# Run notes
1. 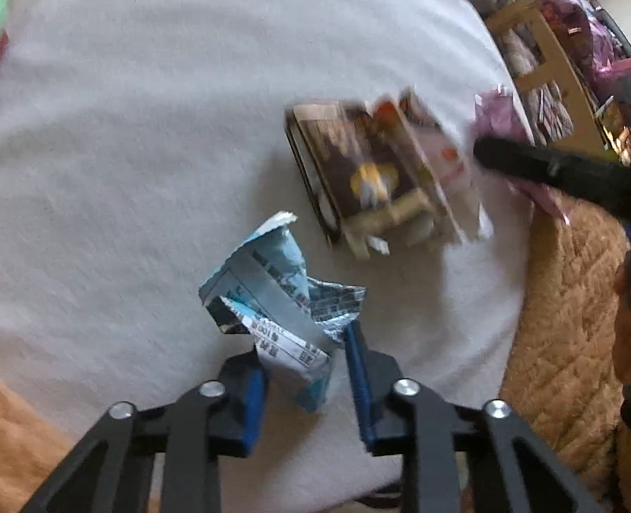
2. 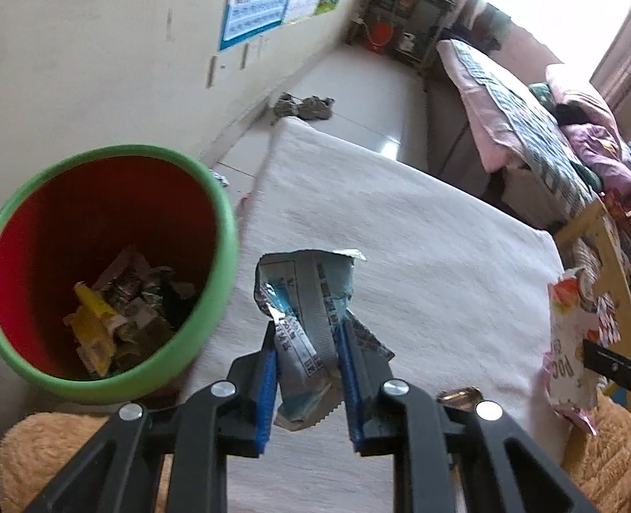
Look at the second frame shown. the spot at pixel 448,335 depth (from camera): 28.6 cm
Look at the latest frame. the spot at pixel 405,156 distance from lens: 126.5 cm
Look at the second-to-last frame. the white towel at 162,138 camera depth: 13.1 cm
